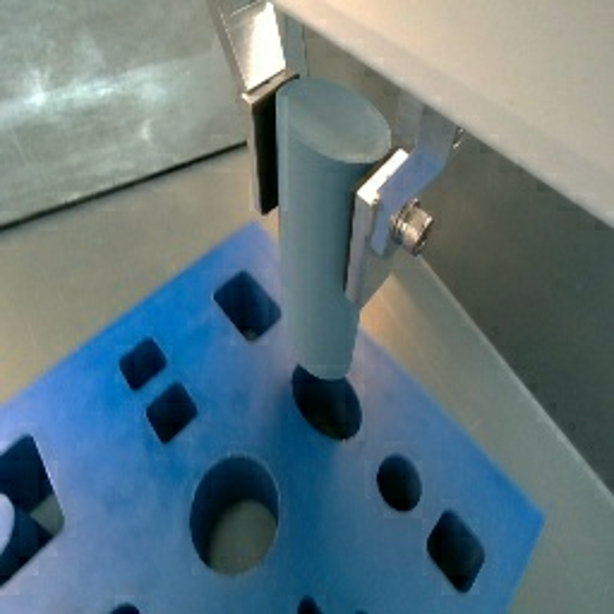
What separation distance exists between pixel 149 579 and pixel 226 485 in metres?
0.054

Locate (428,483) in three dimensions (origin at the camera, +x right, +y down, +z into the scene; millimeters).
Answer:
(65, 67, 189)

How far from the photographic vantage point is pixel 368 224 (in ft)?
0.372

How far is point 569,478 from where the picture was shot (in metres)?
0.244

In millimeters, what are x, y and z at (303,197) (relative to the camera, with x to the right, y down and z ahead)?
(1, -27, 124)

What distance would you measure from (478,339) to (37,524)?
308 mm

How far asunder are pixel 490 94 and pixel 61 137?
0.404m

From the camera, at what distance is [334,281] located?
5.72 inches

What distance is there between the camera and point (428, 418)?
20.7cm

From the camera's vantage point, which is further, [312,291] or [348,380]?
[348,380]

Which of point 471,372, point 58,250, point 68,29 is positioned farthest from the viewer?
point 68,29

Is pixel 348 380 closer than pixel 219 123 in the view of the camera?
Yes

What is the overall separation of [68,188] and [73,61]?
0.093m

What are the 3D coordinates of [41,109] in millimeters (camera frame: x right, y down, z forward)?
(-245, -141, 351)

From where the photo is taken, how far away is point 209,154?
40.6cm

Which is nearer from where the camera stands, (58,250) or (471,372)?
(471,372)

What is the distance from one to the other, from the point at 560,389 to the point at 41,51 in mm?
490

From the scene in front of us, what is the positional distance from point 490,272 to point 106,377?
10.85 inches

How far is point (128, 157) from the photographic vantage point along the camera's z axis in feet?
1.236

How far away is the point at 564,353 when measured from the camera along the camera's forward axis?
25.3 centimetres

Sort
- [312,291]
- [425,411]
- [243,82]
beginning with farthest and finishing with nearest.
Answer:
[425,411]
[312,291]
[243,82]

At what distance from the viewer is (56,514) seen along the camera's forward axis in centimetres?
22.1

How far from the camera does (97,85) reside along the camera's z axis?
367mm
